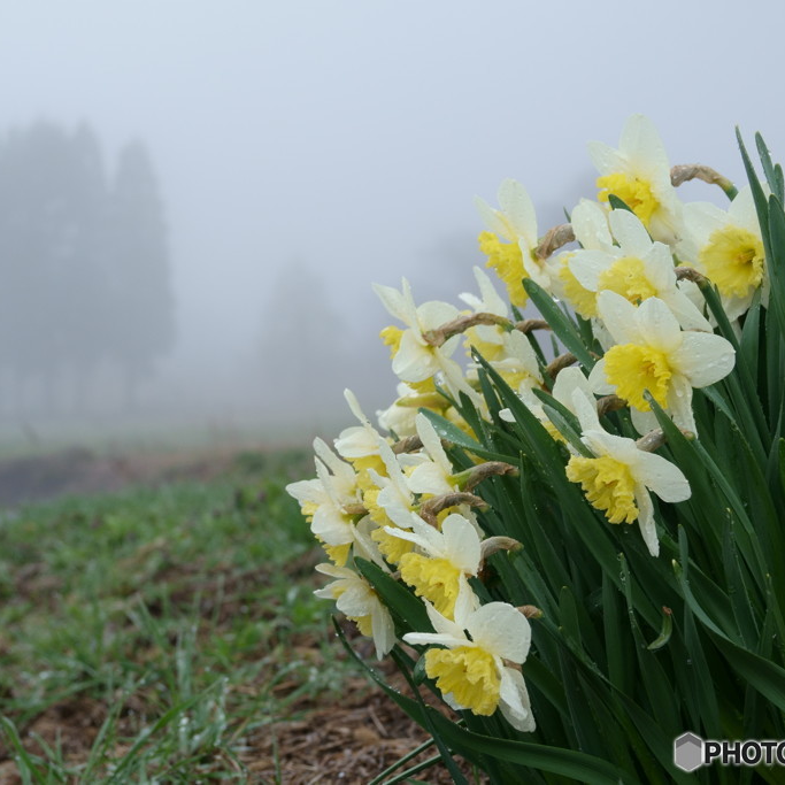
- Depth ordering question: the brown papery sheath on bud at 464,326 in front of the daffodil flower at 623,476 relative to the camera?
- No.
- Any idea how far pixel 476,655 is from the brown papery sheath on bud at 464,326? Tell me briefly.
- 20.8 centimetres or so.
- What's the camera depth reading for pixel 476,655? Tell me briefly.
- About 55.8 centimetres from the camera.
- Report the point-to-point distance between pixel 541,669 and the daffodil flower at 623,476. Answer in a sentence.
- I'd say 12.2 centimetres.
